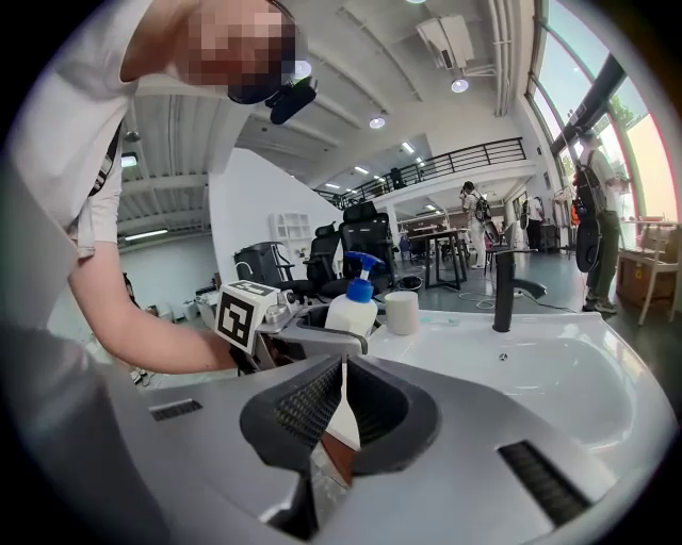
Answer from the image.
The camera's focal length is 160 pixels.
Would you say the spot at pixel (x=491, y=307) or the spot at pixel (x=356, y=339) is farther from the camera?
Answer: the spot at pixel (x=491, y=307)
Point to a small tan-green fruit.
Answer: not visible
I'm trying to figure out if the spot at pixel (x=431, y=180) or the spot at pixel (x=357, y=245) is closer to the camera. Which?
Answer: the spot at pixel (x=357, y=245)
